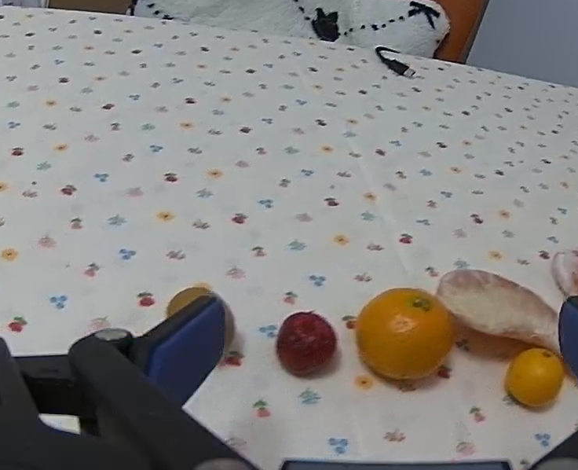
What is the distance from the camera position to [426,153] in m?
0.382

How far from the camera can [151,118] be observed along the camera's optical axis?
346 millimetres

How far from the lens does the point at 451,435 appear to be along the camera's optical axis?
0.704 feet

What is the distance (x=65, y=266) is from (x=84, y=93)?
15.1 centimetres

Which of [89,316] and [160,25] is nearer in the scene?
[89,316]

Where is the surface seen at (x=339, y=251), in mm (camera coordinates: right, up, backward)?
(25, -8, -288)

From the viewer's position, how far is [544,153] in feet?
1.380

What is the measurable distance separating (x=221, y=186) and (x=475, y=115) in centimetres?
24.2

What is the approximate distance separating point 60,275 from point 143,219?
54 millimetres

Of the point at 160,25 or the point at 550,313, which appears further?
the point at 160,25

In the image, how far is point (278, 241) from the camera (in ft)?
0.934

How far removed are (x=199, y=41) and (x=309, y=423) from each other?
334 millimetres

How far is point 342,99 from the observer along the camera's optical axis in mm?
418

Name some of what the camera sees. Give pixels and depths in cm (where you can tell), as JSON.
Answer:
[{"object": "small brownish fruit", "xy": [188, 299]}, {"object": "long peeled citrus segment", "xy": [498, 317], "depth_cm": 23.2}, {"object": "table", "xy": [102, 143], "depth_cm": 31.5}, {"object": "red fruit", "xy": [306, 341], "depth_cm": 21.9}, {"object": "small orange", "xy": [534, 377], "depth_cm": 22.1}]

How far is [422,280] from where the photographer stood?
0.283 meters

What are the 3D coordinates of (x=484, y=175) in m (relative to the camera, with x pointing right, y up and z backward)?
(0.131, 0.039, -0.376)

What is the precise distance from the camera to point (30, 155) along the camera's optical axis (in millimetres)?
292

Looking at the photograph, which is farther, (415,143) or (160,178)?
(415,143)
